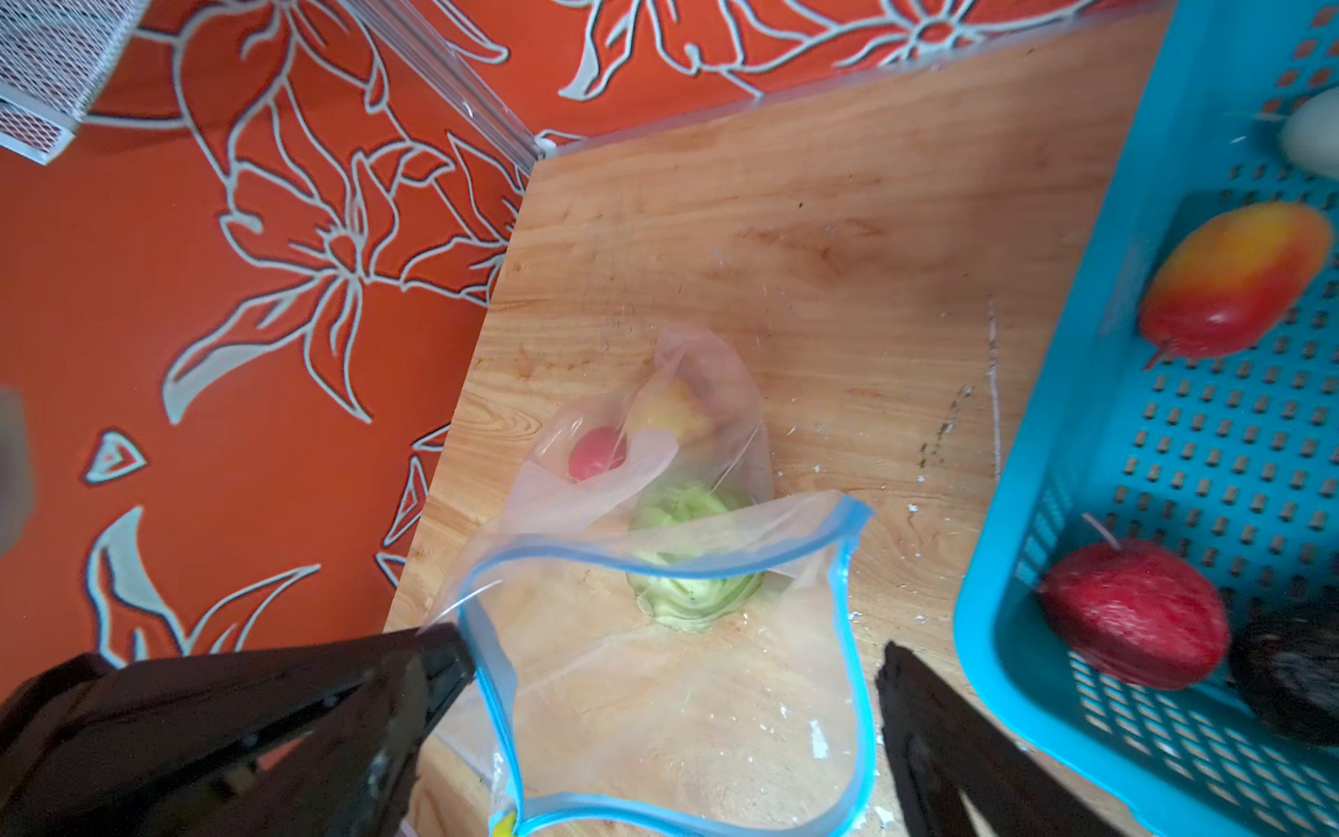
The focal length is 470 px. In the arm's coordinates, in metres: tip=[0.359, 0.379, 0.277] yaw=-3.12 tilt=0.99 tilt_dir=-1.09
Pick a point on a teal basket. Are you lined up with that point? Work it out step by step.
Teal basket: pixel (1192, 451)
Spot straight below the gripper: (877, 625)
Offset right in the picture ≈ 0.165 m
Offset up in the picture ≈ 0.079 m
Picture right, in the arm's axes = (cos(yaw), sin(yaw)) = (cos(-3.12), sin(-3.12)) = (-1.000, -0.022)
Picture up, in the arm's axes = (-sin(yaw), cos(yaw)) = (0.022, -1.000)
Move = offset right × picture right + offset up × picture up = 0.165 × (-1.000, -0.022) + 0.079 × (0.022, -1.000) = (-0.163, -0.083) m
Target = tip + move = (0.359, 0.379) + (-0.163, -0.083) = (0.196, 0.296) m
Distance to move = √((-0.163)² + (-0.083)²) = 0.183 m
Lined up (within 0.02 m)? 0.183 ≥ 0.02, so no
